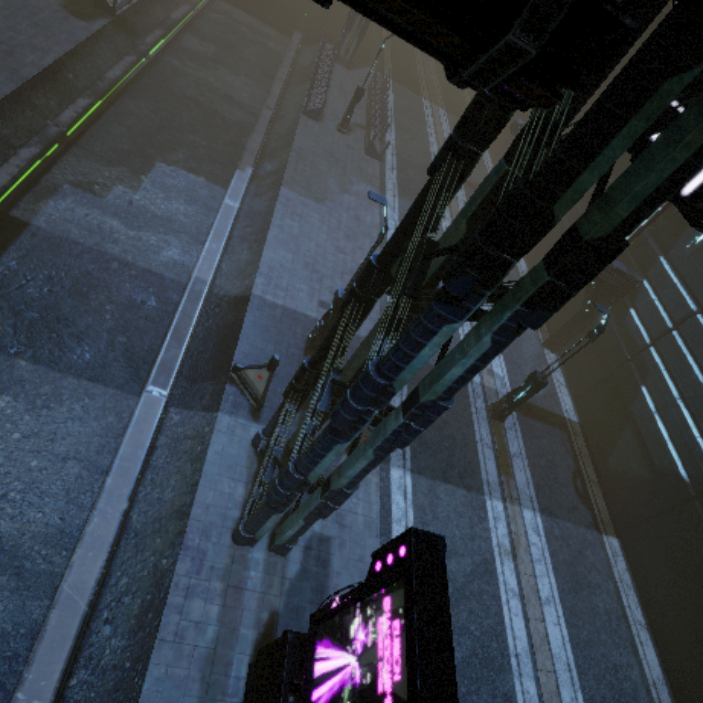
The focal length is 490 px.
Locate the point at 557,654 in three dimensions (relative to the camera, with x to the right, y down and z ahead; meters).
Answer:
(5.62, 8.35, 13.25)

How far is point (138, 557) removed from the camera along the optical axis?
1068cm

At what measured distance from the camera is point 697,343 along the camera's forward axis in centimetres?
1748

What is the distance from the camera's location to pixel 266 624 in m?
10.3

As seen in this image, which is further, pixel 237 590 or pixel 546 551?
pixel 546 551

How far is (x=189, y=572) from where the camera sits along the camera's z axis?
1019cm

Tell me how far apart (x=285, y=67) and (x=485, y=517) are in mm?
29738

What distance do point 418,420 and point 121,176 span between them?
17.2m

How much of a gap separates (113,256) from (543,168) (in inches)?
597

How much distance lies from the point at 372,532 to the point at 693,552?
1015 cm

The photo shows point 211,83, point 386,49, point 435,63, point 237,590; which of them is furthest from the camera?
point 435,63

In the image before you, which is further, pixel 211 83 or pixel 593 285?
pixel 211 83

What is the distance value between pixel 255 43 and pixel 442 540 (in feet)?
122

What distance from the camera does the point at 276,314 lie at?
54.2 ft

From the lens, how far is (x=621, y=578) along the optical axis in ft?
53.4

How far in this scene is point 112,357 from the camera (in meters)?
13.8

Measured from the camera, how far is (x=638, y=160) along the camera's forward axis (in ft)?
15.7

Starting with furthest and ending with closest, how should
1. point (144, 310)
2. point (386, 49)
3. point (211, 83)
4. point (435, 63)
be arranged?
1. point (435, 63)
2. point (386, 49)
3. point (211, 83)
4. point (144, 310)

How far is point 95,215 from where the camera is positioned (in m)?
17.0

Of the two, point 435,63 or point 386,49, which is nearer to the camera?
point 386,49

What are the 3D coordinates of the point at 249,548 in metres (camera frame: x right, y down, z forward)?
(-2.40, 4.61, 11.12)

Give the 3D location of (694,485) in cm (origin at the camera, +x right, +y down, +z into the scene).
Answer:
(1090, 431, 1580)

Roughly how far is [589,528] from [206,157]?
21873 mm
